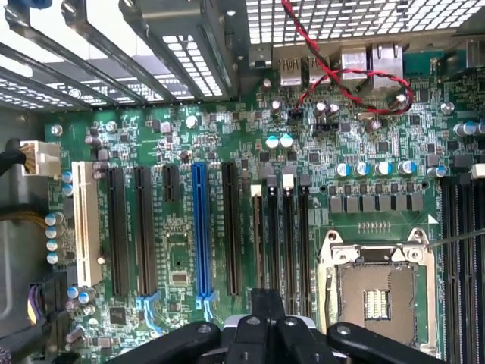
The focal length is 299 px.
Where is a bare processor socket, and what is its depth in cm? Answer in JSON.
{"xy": [375, 292], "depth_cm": 20.0}
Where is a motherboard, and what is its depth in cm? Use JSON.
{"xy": [182, 144], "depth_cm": 21.0}
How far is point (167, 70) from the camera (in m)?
0.149
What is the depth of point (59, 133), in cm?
21.5
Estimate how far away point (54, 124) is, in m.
0.217
